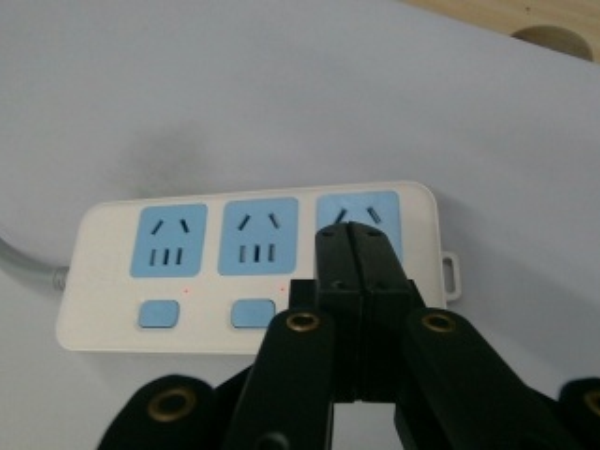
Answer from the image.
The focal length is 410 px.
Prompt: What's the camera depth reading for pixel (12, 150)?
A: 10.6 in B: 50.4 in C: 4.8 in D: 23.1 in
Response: A: 10.6 in

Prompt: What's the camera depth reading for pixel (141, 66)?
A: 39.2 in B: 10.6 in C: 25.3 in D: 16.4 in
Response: B: 10.6 in

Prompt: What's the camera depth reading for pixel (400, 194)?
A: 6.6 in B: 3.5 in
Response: A: 6.6 in

